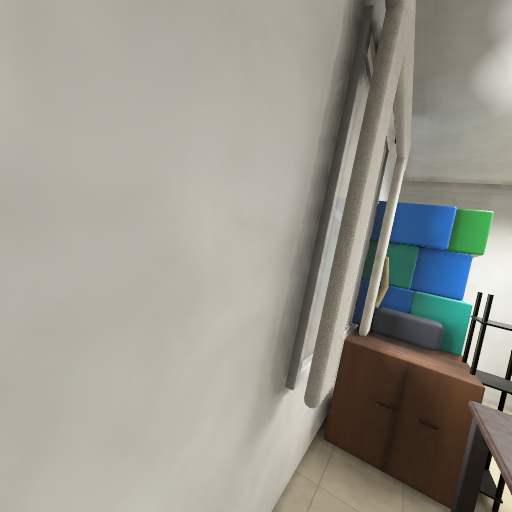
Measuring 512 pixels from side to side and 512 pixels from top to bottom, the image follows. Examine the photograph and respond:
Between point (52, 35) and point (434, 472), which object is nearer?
point (52, 35)

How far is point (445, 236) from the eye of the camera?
2093 millimetres

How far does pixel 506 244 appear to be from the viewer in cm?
324.1

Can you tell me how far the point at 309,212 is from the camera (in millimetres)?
1005

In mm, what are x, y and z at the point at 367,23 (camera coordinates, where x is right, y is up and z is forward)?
(461, 961, 1084)

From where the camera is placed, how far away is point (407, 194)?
3812 millimetres

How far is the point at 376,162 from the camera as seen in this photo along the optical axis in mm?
1014

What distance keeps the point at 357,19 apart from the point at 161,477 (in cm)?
162.5

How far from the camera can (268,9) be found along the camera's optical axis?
56.5 centimetres

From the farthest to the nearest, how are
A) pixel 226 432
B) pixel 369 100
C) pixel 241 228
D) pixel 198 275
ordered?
pixel 369 100 > pixel 226 432 > pixel 241 228 > pixel 198 275

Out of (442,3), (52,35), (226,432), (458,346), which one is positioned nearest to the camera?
(52,35)

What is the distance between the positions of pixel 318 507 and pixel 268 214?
166.6 centimetres

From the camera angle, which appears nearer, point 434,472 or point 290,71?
point 290,71

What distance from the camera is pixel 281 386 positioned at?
1.112 meters

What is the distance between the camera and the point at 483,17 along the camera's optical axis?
1.339 metres

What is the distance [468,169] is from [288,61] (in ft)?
11.280

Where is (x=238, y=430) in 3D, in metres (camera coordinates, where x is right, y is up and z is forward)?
(-0.056, -0.556, 0.835)

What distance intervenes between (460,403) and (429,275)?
38.30 inches

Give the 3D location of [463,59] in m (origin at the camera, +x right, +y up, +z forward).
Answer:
(1.274, 1.206, 1.609)

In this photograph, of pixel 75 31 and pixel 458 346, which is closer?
pixel 75 31

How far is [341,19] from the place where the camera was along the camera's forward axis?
91.6cm

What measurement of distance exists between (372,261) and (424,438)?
4.350 ft

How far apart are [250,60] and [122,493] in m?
0.870
